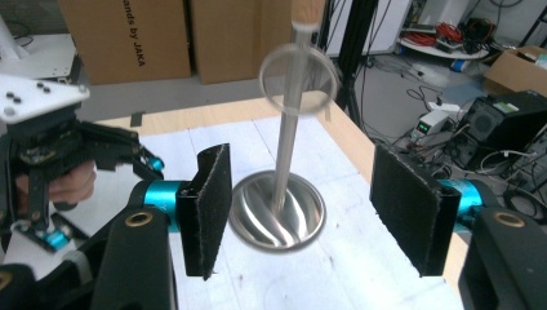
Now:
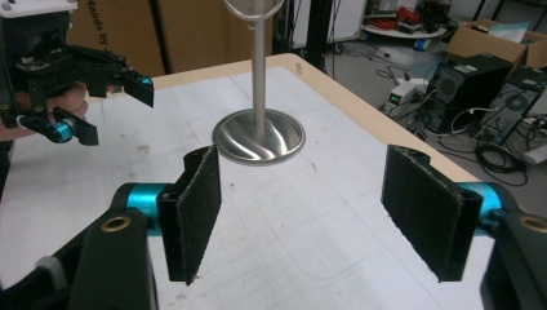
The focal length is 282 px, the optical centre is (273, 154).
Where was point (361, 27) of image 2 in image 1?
[397, 41]
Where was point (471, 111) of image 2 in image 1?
[506, 154]
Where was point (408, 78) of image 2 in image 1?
[440, 102]
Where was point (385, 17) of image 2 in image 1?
[423, 32]
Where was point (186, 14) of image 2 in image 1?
[218, 16]
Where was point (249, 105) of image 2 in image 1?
[271, 165]
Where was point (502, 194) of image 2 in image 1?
on the gripper
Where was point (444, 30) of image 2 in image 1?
[486, 52]
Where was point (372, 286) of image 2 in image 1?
out of view
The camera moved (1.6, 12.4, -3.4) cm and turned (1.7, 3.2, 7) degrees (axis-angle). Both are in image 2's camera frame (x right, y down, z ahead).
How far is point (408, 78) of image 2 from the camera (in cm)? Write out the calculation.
In image 1: (440, 102)
Lens distortion: small
Without the rotation = (440, 102) rotated by (-1.7, -3.2, -7) degrees = (412, 94)
Parallax in y = 94 - 78 = 16 px
Pixels from centre = 94 - 154 = -60 px
Depth = (focal length · move down - pixels from centre · move ahead) / parallax = (282 · 12.4 - (-60) · (-3.4)) / 16 = (3496.8 - 204) / 16 = 3292.8 / 16 = 205.8 cm
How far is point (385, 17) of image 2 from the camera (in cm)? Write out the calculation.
In image 1: (423, 32)
Lens distortion: small
Without the rotation = (423, 32) rotated by (-1.7, -3.2, -7) degrees = (387, 29)
Parallax in y = 29 - 17 = 12 px
Pixels from centre = 29 - 154 = -125 px
Depth = (focal length · move down - pixels from centre · move ahead) / parallax = (282 · 12.4 - (-125) · (-3.4)) / 12 = (3496.8 - 425) / 12 = 3071.8 / 12 = 256.0 cm
